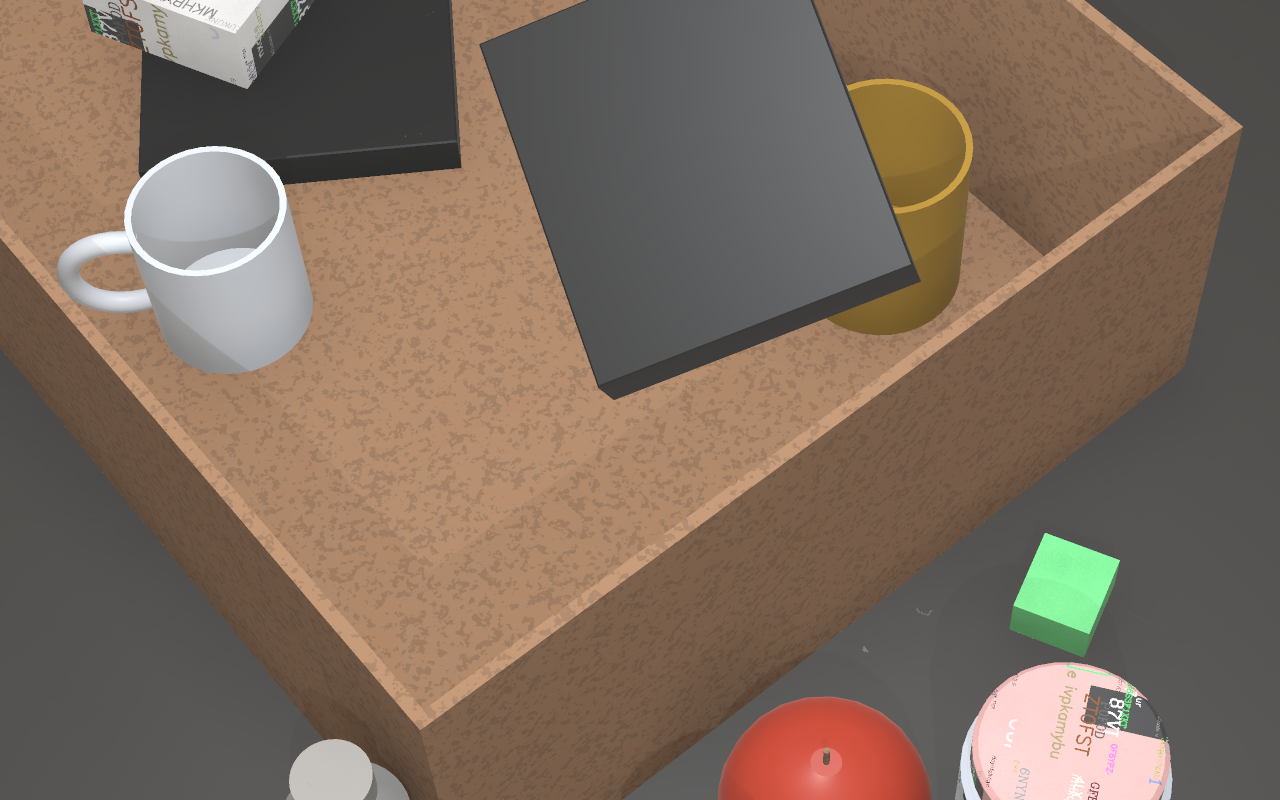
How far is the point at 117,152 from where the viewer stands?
122.1 centimetres

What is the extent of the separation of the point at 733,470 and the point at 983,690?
0.148 meters

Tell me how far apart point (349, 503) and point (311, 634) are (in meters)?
0.185

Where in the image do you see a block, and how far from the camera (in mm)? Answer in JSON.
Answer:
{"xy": [1064, 594], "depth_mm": 1048}

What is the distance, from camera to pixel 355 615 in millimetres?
1078

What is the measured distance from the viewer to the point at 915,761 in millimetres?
968

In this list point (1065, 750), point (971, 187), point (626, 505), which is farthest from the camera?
point (971, 187)

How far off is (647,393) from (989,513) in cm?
16.2

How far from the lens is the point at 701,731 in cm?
103.7

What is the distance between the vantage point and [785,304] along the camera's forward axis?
1037 mm

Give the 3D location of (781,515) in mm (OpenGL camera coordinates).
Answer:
(53, -43, -944)

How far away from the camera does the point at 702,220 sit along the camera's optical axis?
3.445 ft

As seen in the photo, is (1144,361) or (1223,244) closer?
(1144,361)

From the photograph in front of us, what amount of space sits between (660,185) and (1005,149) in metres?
0.176

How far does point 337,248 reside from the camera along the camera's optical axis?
46.62 inches

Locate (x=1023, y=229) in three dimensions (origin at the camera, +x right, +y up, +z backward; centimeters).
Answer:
(17.6, 7.8, -116.5)

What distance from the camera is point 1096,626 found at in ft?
3.478

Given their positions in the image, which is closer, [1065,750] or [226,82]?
[1065,750]
